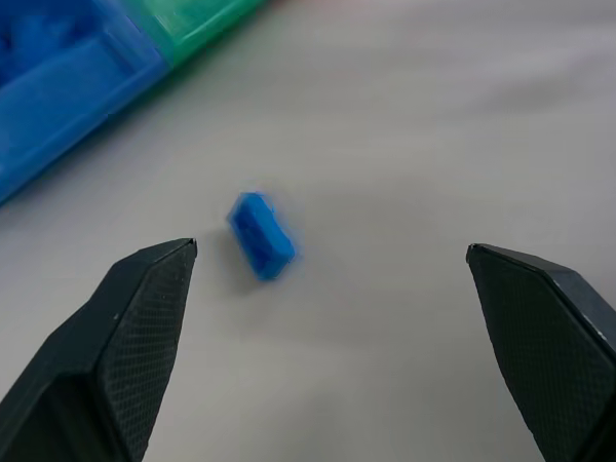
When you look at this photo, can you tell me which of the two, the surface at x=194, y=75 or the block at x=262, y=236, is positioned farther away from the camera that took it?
surface at x=194, y=75
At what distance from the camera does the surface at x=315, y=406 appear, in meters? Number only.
0.117
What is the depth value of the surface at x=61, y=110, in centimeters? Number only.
16.0
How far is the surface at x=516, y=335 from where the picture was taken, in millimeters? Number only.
79
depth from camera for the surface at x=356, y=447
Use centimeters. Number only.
10.4
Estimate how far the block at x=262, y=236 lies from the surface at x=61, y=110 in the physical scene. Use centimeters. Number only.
9.7
